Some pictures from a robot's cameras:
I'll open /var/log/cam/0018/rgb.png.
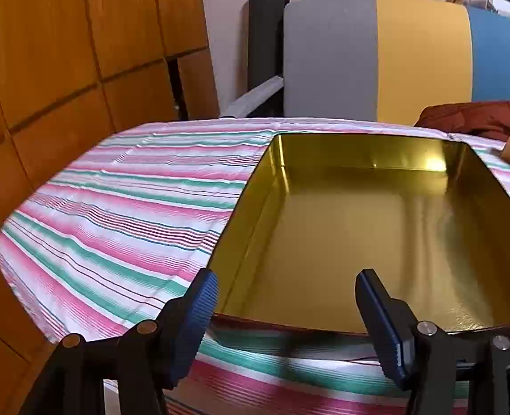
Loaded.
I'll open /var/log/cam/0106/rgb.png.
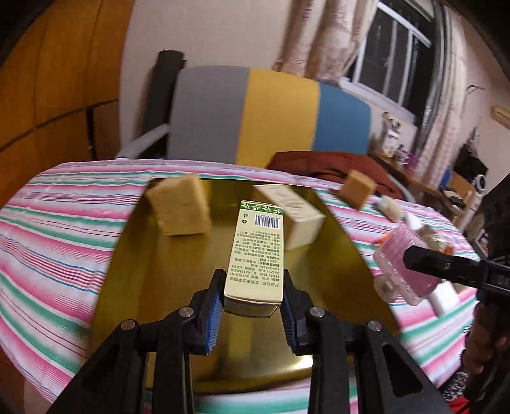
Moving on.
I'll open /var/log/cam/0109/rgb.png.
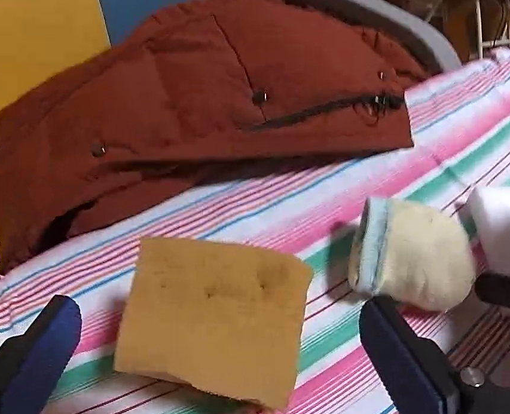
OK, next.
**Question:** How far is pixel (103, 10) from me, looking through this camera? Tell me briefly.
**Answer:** Maybe 0.560 meters.

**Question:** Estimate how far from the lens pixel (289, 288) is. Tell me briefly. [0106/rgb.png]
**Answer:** 0.096 meters.

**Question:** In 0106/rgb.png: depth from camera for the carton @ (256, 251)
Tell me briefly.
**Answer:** About 0.109 meters.

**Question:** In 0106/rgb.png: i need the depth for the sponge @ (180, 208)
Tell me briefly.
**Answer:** Maybe 0.225 meters.

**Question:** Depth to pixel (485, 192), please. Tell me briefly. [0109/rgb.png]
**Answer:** 0.235 meters from the camera.

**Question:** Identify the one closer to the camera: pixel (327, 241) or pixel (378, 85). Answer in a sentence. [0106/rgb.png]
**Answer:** Pixel (327, 241) sits closer.

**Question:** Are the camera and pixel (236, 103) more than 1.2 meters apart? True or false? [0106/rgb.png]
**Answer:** False.

